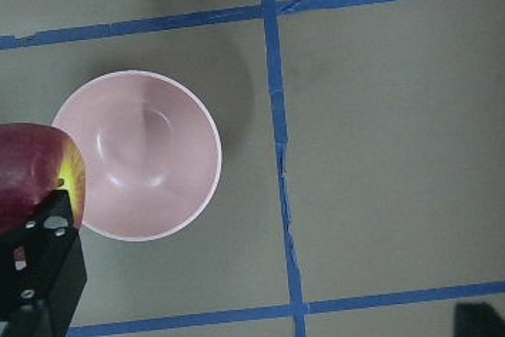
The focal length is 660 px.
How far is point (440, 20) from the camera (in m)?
0.48
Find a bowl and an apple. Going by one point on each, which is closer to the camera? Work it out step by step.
Bowl: at (146, 137), depth ~ 50.2 cm
Apple: at (3, 170), depth ~ 32.3 cm
Comparison: 32.3 < 50.2
Closer: apple
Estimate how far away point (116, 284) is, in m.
0.52
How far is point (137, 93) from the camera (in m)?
0.49
